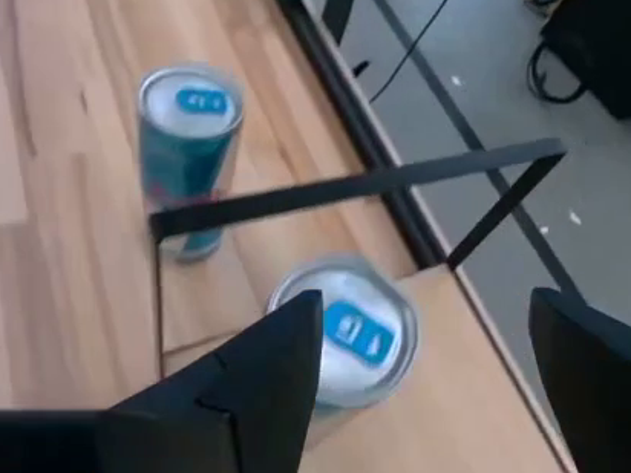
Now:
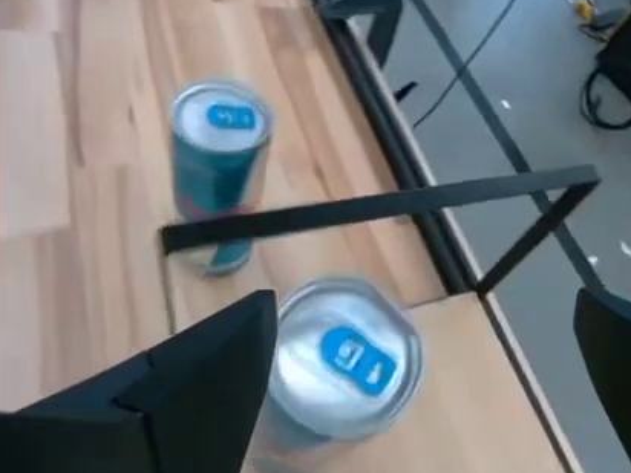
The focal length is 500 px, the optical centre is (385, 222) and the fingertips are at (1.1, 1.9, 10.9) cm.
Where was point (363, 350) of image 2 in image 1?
[361, 324]
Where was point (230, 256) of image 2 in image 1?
[201, 242]
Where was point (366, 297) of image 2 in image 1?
[359, 274]
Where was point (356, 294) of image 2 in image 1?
[348, 272]
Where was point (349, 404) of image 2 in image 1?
[354, 375]
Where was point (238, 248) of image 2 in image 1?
[208, 234]
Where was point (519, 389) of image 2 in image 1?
[492, 354]
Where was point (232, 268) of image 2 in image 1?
[203, 254]
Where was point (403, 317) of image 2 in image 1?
[395, 290]
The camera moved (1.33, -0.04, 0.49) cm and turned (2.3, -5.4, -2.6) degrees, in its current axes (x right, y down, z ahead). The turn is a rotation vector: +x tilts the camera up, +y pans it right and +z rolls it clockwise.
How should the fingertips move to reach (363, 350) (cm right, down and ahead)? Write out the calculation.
Match in image 1: (361, 324)
Lens distortion: small
Without the rotation = (361, 324) rotated by (-2.3, 5.4, 2.6) degrees = (403, 345)
Shift in x = 403 − 363 = 40 px
Pixels from centre = 403 − 385 = 18 px
Depth = (focal length × move right − pixels from centre × move ahead) / shift = (500 × 1.33 − 18 × 0.49) / 40 = (665 − 8.82) / 40 = 656.18 / 40 = 16.4 cm
Right of the camera = (x − centre x) × depth / focal length = (363 − 385) × 16.4 / 500 = -0.7 cm
Down from the camera = (y − centre y) × depth / focal length = (350 − 222) × 16.4 / 500 = 4.2 cm
Offset = (right, down, depth) − fingertips = (-0.7, 4.2, 16.4) − (1.1, 1.9, 10.9) = (-1.8, 2.3, 5.5) cm
Would closing now pinch that exact spot? no
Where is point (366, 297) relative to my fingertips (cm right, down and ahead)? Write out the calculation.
Match in image 1: (359, 274)
Lens distortion: small
Without the rotation = (359, 274) rotated by (-2.3, 5.4, 2.6) degrees = (403, 294)
Shift in x = 403 − 366 = 37 px
Pixels from centre = 403 − 385 = 18 px
Depth = (focal length × move right − pixels from centre × move ahead) / shift = (500 × 1.33 − 18 × 0.49) / 37 = (665 − 8.82) / 37 = 656.18 / 37 = 17.7 cm
Right of the camera = (x − centre x) × depth / focal length = (366 − 385) × 17.7 / 500 = -0.7 cm
Down from the camera = (y − centre y) × depth / focal length = (297 − 222) × 17.7 / 500 = 2.7 cm
Offset = (right, down, depth) − fingertips = (-0.7, 2.7, 17.7) − (1.1, 1.9, 10.9) = (-1.8, 0.8, 6.8) cm
Would closing now pinch that exact spot? no
